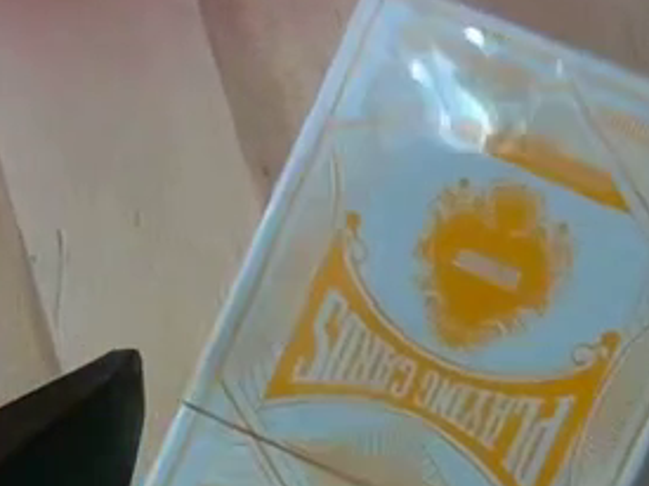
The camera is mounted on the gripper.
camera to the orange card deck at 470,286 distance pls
Roughly 114 millimetres.
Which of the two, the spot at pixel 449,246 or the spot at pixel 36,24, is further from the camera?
The spot at pixel 36,24.
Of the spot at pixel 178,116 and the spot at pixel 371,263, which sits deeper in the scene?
The spot at pixel 178,116.
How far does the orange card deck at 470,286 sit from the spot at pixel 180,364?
Roughly 56 millimetres.
